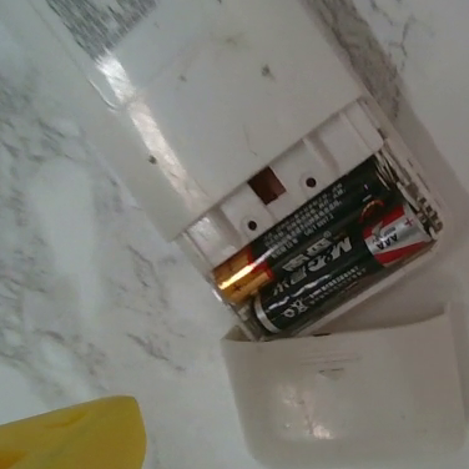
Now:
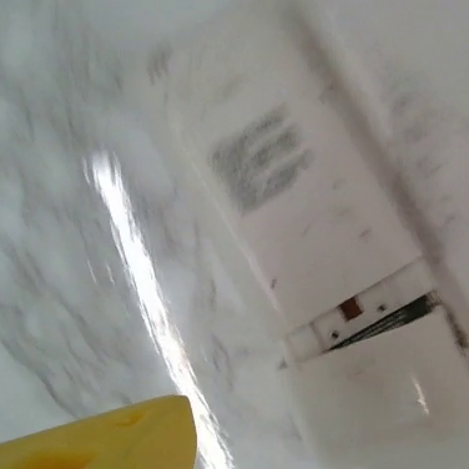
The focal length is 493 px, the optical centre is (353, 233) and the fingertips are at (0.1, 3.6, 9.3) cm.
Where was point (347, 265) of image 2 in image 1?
[250, 121]
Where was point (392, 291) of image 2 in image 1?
[323, 154]
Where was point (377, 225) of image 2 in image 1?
[288, 53]
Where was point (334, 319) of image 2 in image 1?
[247, 203]
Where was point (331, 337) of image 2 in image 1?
[246, 228]
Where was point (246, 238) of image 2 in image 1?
[104, 98]
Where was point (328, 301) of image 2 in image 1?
[231, 176]
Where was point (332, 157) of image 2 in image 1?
out of view
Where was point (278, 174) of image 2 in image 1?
out of view
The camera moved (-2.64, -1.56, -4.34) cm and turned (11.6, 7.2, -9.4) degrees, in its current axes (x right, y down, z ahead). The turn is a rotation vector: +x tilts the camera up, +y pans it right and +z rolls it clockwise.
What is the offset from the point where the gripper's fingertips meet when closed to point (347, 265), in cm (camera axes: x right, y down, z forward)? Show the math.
Same point in image 1: (250, 121)
Lens distortion: small
Without the rotation = (250, 121) rotated by (-11.6, -7.2, 9.4) degrees = (199, 200)
Shift in x = 199 − 347 = -148 px
Pixels from centre = 199 − 353 = -154 px
Depth = (focal length × move right − pixels from centre × move ahead) ÷ shift = (493 × (-2.64) − (-154) × (-4.34)) ÷ (-148) = (-1301.52 − 668.36) ÷ (-148) = -1969.88 ÷ (-148) = 13.3 cm
Right of the camera = (x − centre x) × depth ÷ focal length = (347 − 353) × 13.3 ÷ 493 = -0.2 cm
Down from the camera = (y − centre y) × depth ÷ focal length = (265 − 233) × 13.3 ÷ 493 = 0.9 cm
Offset = (right, down, depth) − fingertips = (-0.2, 0.9, 13.3) − (0.1, 3.6, 9.3) = (-0.3, -2.7, 4.0) cm
Between the fingers? no
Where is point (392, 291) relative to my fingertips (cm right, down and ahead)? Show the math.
Same point in image 1: (323, 154)
Lens distortion: small
Without the rotation = (323, 154) rotated by (-11.6, -7.2, 9.4) degrees = (266, 245)
Shift in x = 266 − 392 = -126 px
Pixels from centre = 266 − 353 = -87 px
Depth = (focal length × move right − pixels from centre × move ahead) ÷ shift = (493 × (-2.64) − (-87) × (-4.34)) ÷ (-126) = (-1301.52 − 377.58) ÷ (-126) = -1679.1 ÷ (-126) = 13.3 cm
Right of the camera = (x − centre x) × depth ÷ focal length = (392 − 353) × 13.3 ÷ 493 = 1.1 cm
Down from the camera = (y − centre y) × depth ÷ focal length = (291 − 233) × 13.3 ÷ 493 = 1.6 cm
Offset = (right, down, depth) − fingertips = (1.1, 1.6, 13.3) − (0.1, 3.6, 9.3) = (1.0, -2.0, 4.0) cm
Between the fingers? no
